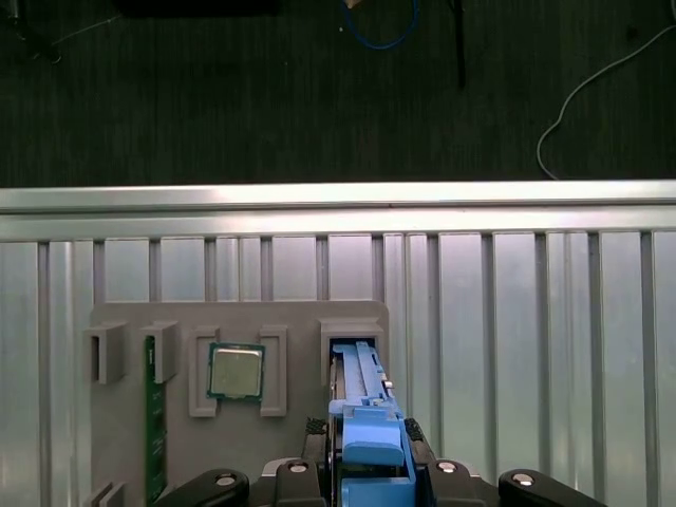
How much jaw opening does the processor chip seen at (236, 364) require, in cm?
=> about 3 cm
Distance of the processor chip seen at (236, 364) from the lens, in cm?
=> about 27 cm
